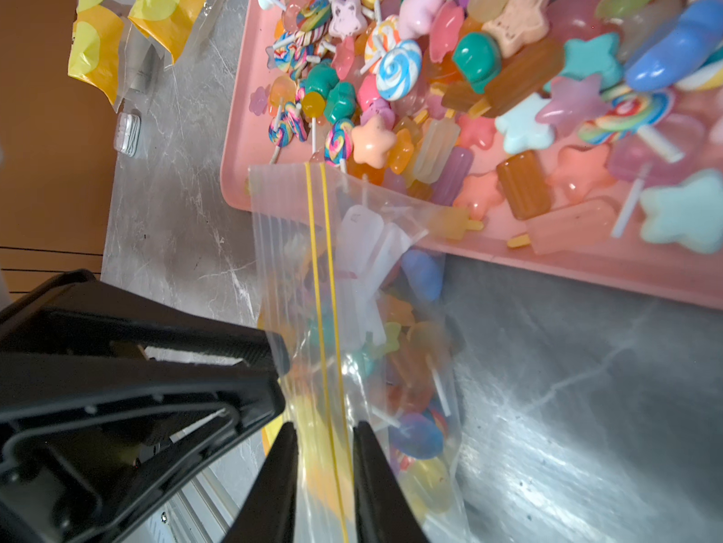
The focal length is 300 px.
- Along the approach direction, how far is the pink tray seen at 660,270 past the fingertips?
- about 1.3 in
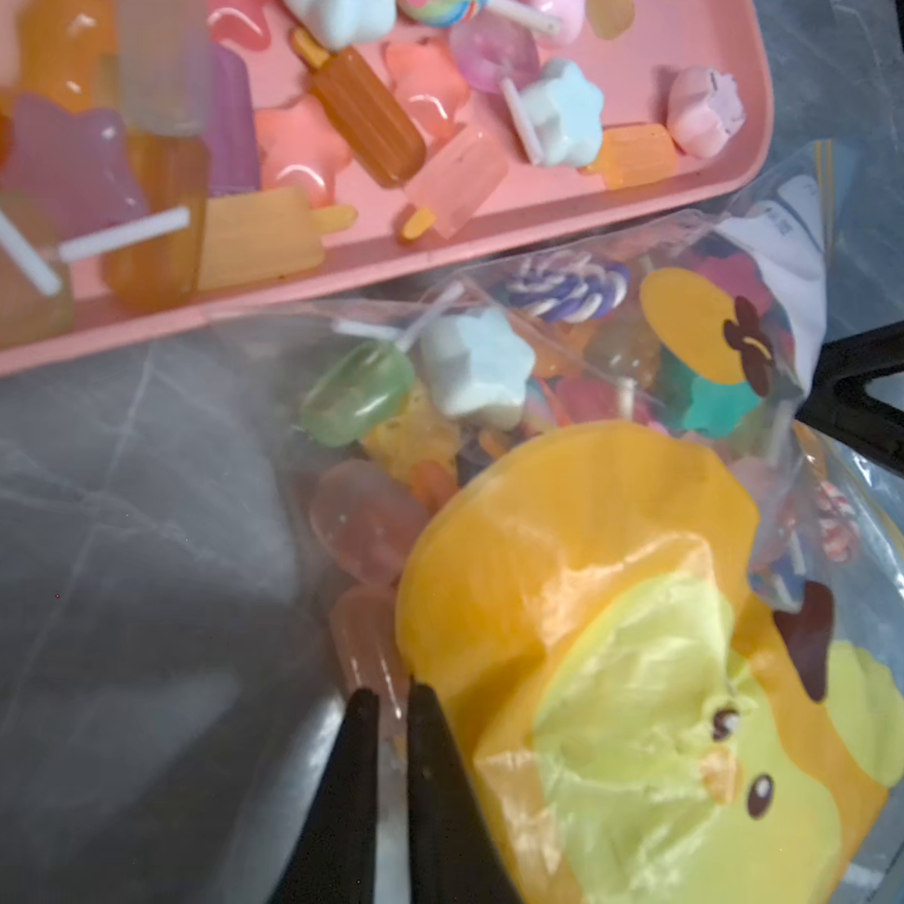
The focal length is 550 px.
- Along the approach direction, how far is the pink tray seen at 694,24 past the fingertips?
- about 5.7 in
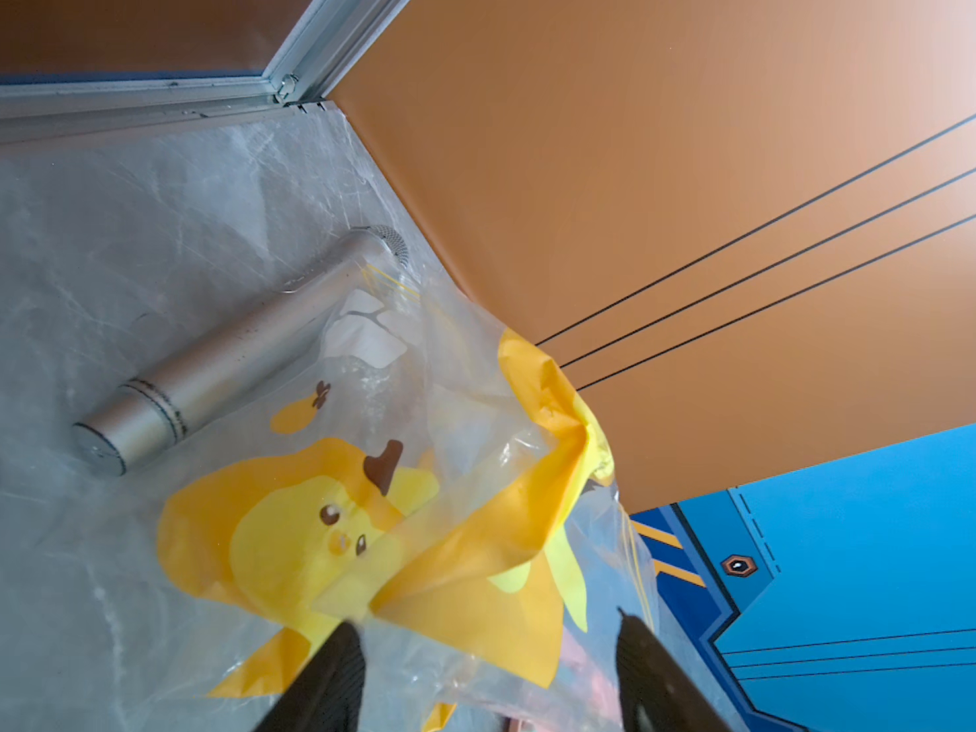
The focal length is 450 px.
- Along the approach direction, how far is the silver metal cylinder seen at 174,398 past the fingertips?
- about 4.0 in
